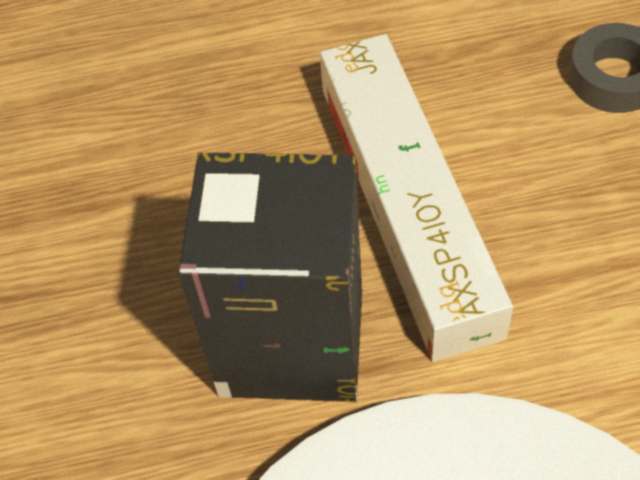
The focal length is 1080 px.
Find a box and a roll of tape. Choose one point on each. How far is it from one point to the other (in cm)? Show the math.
Box: pixel (415, 200), depth ≈ 58.1 cm
Roll of tape: pixel (600, 82), depth ≈ 64.1 cm
Offset in the image plane ≈ 13.6 cm
Depth offset = 64.1 − 58.1 = 6.0 cm
Straight-line distance = √(offset in the image plane² + depth offset²) = √(13.6² + 6.0²) = 14.9 cm
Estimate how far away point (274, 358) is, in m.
0.52
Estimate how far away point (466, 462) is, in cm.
52.9
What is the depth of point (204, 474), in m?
0.55
